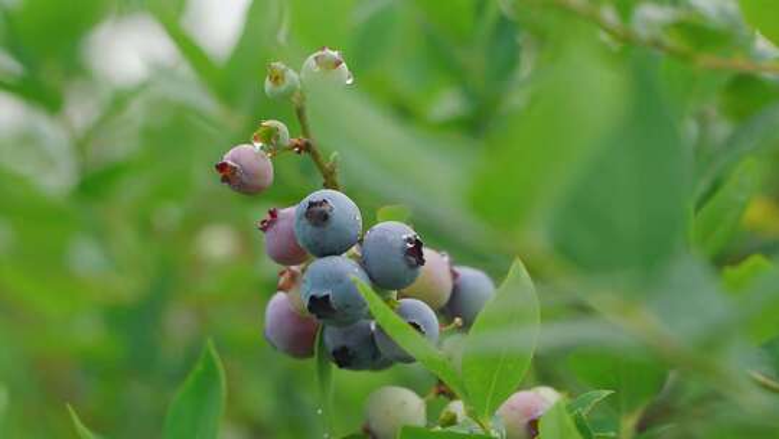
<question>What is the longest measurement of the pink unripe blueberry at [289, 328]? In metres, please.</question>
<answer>Approximately 0.016 m.</answer>
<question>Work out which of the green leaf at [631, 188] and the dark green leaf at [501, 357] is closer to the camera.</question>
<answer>The green leaf.</answer>
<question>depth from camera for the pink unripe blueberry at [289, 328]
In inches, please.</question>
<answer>Approximately 17.3 in.</answer>
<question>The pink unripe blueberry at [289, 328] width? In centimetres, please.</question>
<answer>Approximately 1.1 cm.</answer>
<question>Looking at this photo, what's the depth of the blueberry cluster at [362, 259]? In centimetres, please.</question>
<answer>Approximately 40.8 cm.</answer>
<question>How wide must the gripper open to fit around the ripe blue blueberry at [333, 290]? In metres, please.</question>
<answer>Approximately 0.015 m.</answer>
